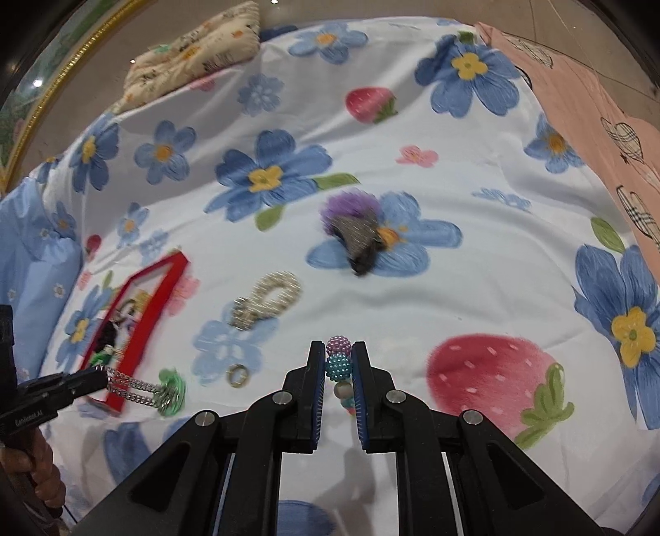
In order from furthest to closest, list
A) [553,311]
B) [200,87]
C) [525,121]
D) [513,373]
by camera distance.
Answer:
[200,87], [525,121], [553,311], [513,373]

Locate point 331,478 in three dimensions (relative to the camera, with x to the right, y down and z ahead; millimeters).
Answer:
(-2, 129, 131)

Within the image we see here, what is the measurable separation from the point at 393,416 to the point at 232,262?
329 millimetres

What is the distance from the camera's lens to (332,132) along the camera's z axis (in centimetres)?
48.7

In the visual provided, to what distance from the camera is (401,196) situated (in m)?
0.340

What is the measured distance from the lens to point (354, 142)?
0.479 m

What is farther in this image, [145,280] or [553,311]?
[145,280]

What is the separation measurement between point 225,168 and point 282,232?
0.307 m

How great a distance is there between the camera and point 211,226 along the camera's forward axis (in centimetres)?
43.9

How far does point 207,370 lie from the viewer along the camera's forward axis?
23.0 centimetres

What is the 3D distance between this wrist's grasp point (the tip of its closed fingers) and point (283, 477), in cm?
10.6

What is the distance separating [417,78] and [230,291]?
568 millimetres

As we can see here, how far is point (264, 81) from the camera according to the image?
42.8 cm

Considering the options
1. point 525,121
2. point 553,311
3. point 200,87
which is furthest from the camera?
point 200,87

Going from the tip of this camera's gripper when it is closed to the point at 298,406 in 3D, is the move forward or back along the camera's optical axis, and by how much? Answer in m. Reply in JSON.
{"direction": "back", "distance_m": 0.055}

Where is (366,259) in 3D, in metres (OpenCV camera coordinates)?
(0.033, -0.024, 0.264)

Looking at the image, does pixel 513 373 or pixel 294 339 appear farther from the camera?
pixel 294 339

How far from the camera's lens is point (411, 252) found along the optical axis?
265 mm

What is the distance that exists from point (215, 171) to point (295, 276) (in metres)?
0.419

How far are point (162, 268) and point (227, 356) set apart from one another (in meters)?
0.303

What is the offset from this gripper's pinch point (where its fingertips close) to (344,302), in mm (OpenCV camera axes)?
(7, -18, 112)

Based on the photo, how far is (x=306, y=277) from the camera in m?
0.277

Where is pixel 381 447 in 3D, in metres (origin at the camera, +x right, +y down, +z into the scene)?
(0.014, 0.049, 0.063)

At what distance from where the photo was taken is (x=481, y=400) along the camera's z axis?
0.141 meters

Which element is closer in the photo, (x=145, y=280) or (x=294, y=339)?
(x=294, y=339)

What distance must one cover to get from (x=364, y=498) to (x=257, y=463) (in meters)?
0.121

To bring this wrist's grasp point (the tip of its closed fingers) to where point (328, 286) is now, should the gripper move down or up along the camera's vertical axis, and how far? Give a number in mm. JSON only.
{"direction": "up", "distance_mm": 33}
